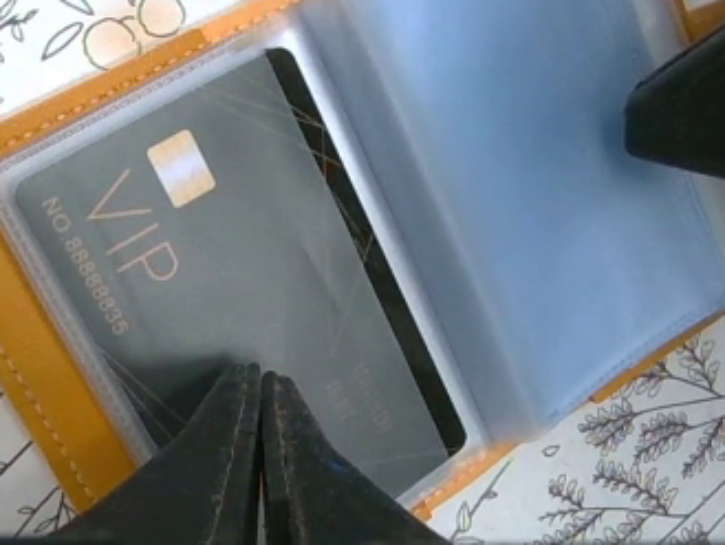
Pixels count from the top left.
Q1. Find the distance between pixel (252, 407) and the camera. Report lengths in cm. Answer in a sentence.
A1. The distance between the camera and pixel (252, 407) comes out to 12.2 centimeters.

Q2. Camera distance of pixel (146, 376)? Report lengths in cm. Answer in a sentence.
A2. The depth of pixel (146, 376) is 14.4 centimeters.

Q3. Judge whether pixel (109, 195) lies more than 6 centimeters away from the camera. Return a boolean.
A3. true

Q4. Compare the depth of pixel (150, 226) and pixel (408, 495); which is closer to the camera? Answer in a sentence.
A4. Weighing pixel (150, 226) against pixel (408, 495) for camera distance, the nearer is pixel (150, 226).

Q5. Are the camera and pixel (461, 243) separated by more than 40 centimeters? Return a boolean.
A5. false

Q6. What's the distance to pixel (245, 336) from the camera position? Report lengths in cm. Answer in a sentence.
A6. In this image, the depth of pixel (245, 336) is roughly 15.1 centimeters.

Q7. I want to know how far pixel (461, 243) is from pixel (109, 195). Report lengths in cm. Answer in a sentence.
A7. In the real scene, pixel (461, 243) and pixel (109, 195) are separated by 6.4 centimeters, point to point.

